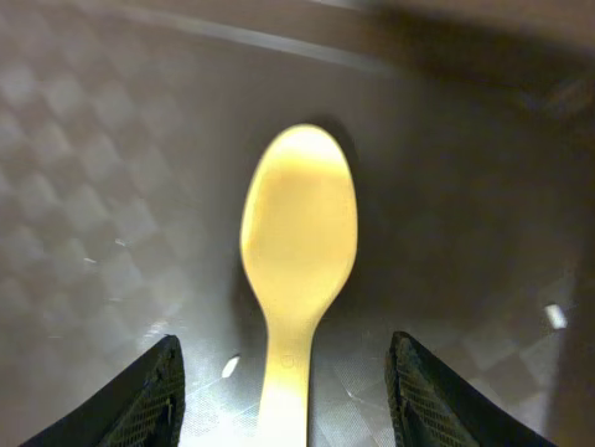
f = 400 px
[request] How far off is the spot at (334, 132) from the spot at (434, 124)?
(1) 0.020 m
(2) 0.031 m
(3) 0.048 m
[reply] (2)
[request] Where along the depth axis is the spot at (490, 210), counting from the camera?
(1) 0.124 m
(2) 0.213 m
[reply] (1)
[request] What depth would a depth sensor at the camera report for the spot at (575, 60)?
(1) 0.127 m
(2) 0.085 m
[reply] (1)
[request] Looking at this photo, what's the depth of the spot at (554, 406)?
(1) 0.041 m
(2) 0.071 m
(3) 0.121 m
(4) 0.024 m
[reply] (3)
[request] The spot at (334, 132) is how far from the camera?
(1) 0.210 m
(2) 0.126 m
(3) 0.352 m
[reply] (2)
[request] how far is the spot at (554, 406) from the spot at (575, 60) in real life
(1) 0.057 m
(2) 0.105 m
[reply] (2)
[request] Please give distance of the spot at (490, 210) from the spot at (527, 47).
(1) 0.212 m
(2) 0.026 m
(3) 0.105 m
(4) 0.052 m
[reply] (4)
